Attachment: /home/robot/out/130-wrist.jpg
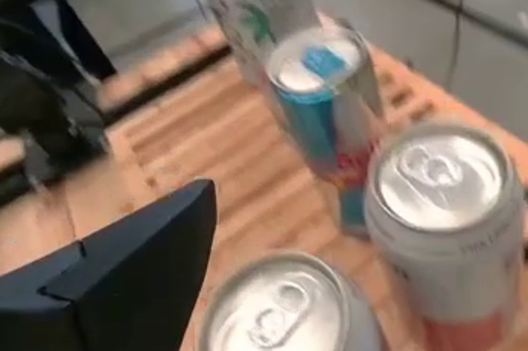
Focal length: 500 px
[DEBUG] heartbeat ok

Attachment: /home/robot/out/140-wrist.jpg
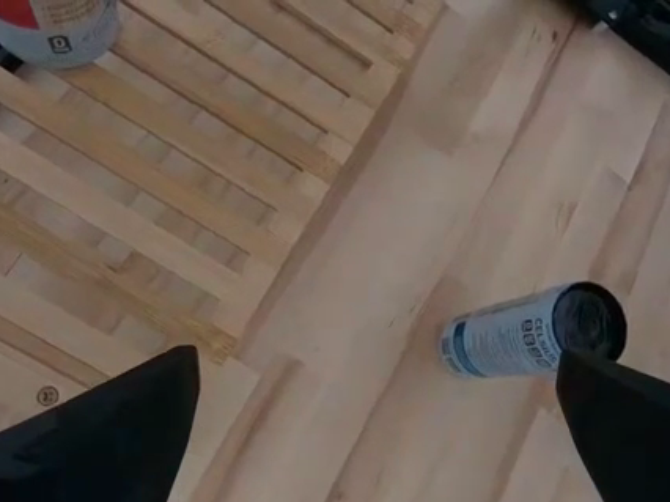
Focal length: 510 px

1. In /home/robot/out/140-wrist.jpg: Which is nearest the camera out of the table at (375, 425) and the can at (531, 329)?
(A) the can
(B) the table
(A) the can
